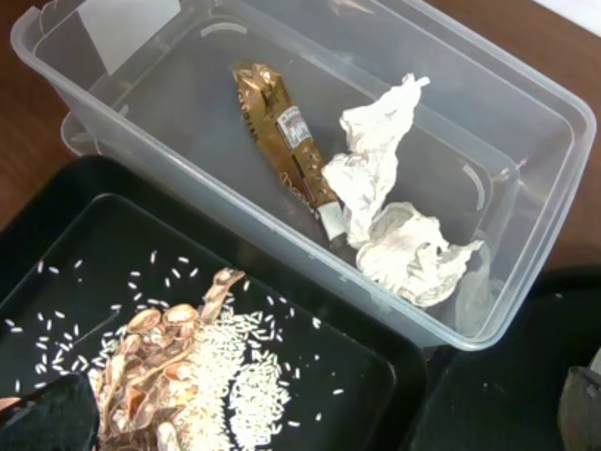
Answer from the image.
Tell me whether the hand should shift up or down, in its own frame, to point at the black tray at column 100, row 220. Down.
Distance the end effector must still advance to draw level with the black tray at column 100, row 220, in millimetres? Approximately 231 millimetres.
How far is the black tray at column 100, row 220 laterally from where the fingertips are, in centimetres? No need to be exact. Left 16 centimetres.
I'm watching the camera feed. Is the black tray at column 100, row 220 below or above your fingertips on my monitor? Above.
